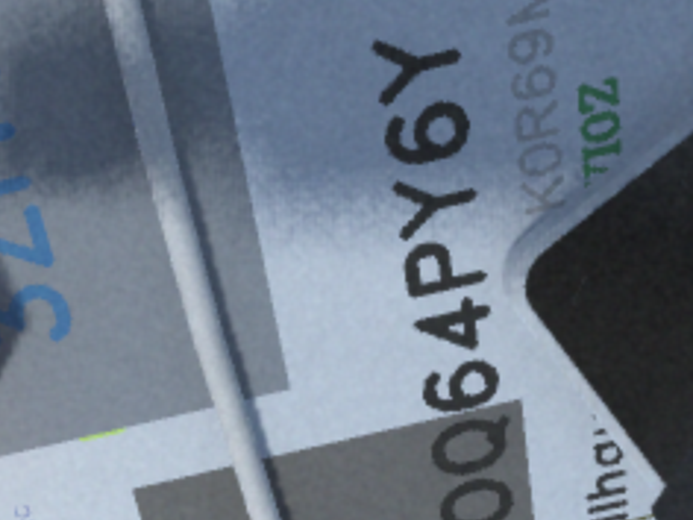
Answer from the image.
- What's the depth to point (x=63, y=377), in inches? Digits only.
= 6
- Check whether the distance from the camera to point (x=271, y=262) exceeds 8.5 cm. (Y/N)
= Y
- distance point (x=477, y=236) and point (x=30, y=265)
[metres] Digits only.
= 0.09
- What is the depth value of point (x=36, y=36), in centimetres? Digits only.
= 15
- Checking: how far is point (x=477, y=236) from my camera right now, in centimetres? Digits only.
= 18
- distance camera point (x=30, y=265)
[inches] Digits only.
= 6
